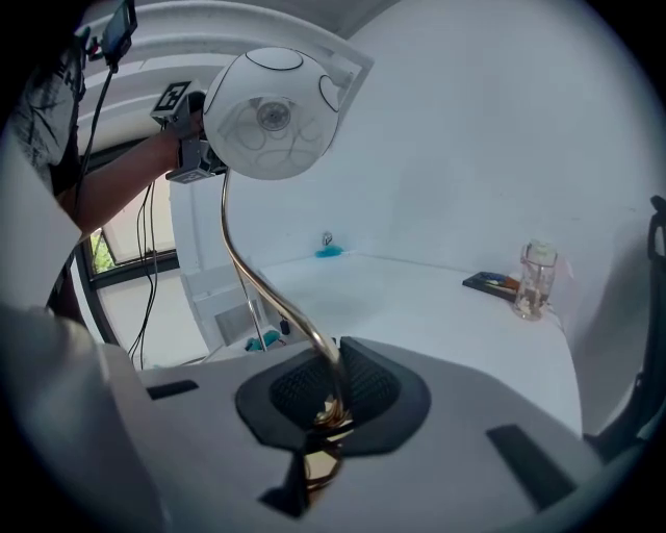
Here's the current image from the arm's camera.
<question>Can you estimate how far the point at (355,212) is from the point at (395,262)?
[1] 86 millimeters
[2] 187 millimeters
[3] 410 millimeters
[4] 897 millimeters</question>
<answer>3</answer>
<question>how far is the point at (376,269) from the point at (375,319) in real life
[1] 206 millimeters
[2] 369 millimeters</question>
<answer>2</answer>
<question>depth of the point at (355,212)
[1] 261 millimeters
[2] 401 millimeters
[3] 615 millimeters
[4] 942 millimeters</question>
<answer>4</answer>
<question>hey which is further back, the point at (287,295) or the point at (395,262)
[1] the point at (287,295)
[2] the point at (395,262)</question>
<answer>2</answer>
